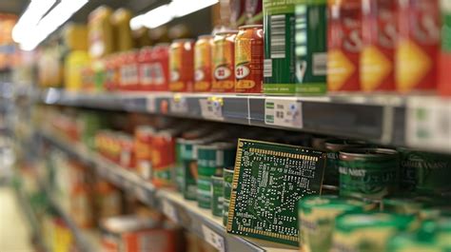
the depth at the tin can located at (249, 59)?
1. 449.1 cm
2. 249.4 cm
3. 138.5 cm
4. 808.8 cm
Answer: 3.
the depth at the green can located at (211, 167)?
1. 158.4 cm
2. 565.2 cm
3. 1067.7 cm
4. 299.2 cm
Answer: 1.
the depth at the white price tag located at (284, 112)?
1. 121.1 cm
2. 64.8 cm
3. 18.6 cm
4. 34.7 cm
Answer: 1.
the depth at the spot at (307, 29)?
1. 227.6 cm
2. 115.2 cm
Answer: 2.
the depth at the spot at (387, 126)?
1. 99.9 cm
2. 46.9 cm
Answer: 1.
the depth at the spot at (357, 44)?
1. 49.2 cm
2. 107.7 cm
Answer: 2.
